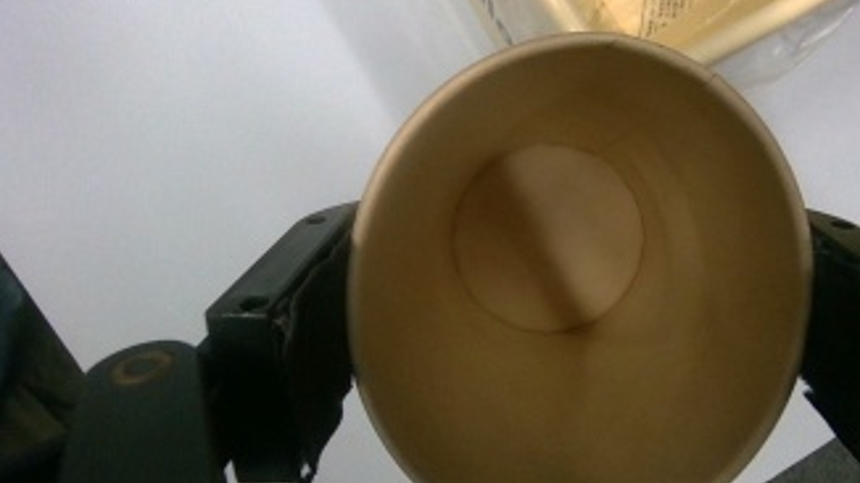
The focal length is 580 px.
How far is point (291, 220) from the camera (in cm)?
30.5
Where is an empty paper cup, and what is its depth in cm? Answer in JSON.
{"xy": [579, 281], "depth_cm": 16.3}
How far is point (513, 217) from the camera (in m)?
0.161
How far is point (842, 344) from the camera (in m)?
0.080
